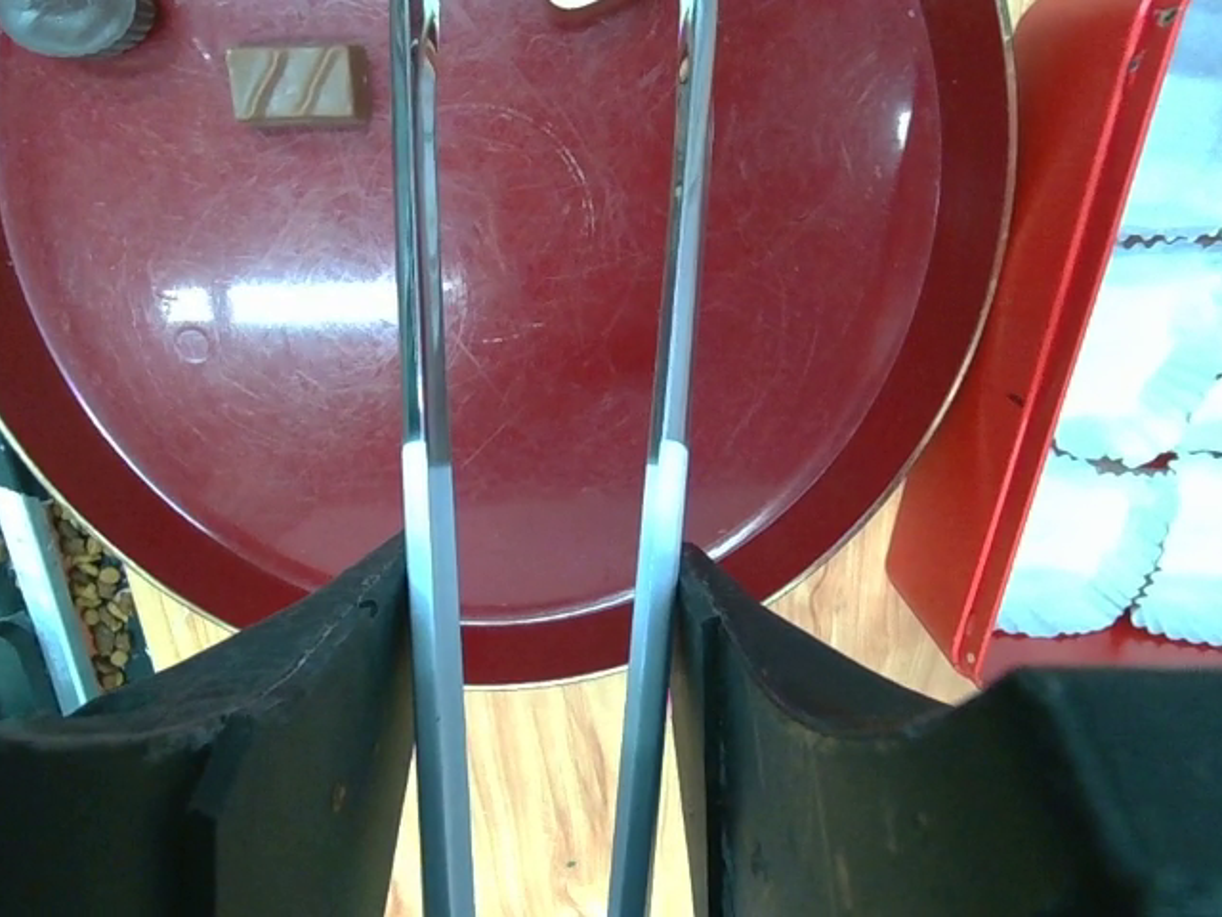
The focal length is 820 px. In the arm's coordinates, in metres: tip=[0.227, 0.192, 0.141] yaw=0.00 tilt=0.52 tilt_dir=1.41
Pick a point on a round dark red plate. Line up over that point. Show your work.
Round dark red plate: pixel (155, 239)
Spot straight below the gripper: (531, 373)
Gap right in the image: about -0.110 m
Gap up in the image: about 0.045 m
Image right, in the arm's axes = (cos(yaw), sin(yaw)) = (cos(0.00), sin(0.00)) = (1.000, 0.000)
Image up, in the arm's axes = (-sin(yaw), cos(yaw)) = (0.000, 1.000)
Move = gap right * image right + gap up * image up = -0.110 * (1.000, 0.000) + 0.045 * (0.000, 1.000) = (-0.110, 0.045) m
New position = tip + move = (0.227, 0.192) + (-0.110, 0.045) = (0.117, 0.237) m
Distance to move = sqrt((-0.110)^2 + 0.045^2) = 0.119 m
Already lined up (within 0.02 m)? 0.119 >= 0.02, so no
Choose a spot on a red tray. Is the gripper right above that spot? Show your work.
Red tray: pixel (1089, 42)
Spot straight below the gripper: (531, 373)
Gap right in the image: about 0.141 m
Gap up in the image: about 0.091 m
Image right, in the arm's axes = (cos(yaw), sin(yaw)) = (cos(0.00), sin(0.00)) = (1.000, 0.000)
Image up, in the arm's axes = (-sin(yaw), cos(yaw)) = (0.000, 1.000)
Move = gap right * image right + gap up * image up = 0.141 * (1.000, 0.000) + 0.091 * (0.000, 1.000) = (0.141, 0.091) m
New position = tip + move = (0.227, 0.192) + (0.141, 0.091) = (0.368, 0.283) m
Distance to move = sqrt(0.141^2 + 0.091^2) = 0.168 m
Lined up (within 0.02 m)? 0.168 >= 0.02, so no
